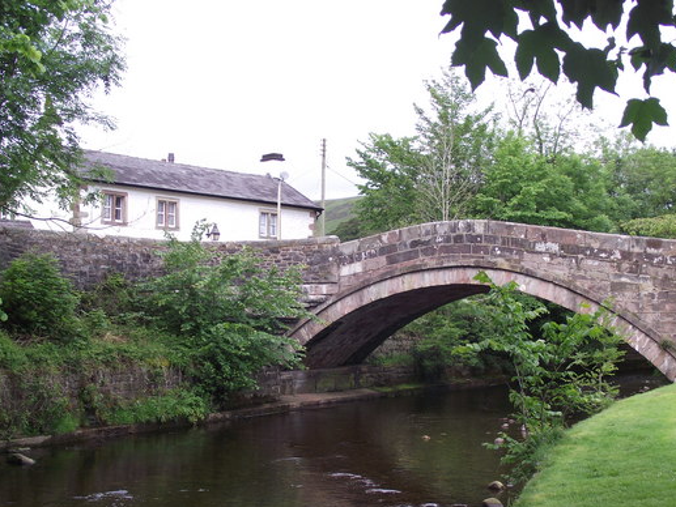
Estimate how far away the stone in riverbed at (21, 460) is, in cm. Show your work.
Endpoints: (7, 456), (36, 462)
True size ≈ 33.1 cm
Size in the image = sqrt((36 - 7)^2 + (462 - 456)^2) = 30 px
Focal length ≈ 800 px
Depth = focal length * true size / size in the image = 800 * 33.1 / 30 = 882.7 cm
